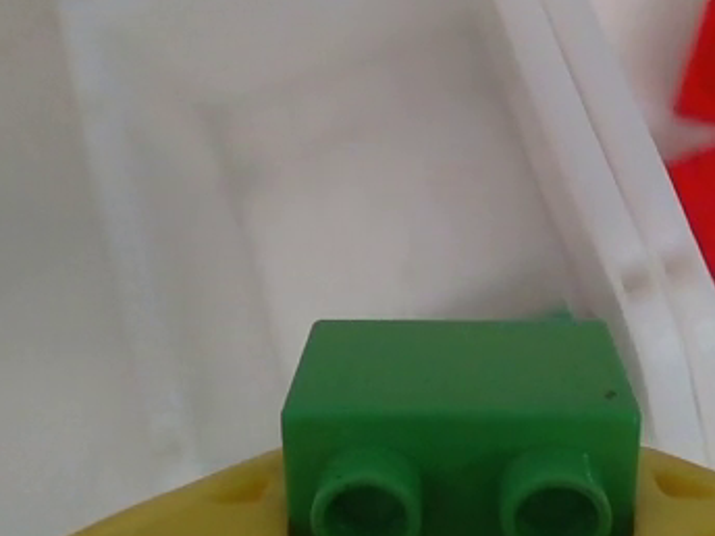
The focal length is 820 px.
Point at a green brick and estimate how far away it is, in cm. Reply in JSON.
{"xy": [460, 453], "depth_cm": 7.1}
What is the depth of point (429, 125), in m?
0.279
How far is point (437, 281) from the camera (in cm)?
26.4
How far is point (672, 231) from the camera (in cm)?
18.5
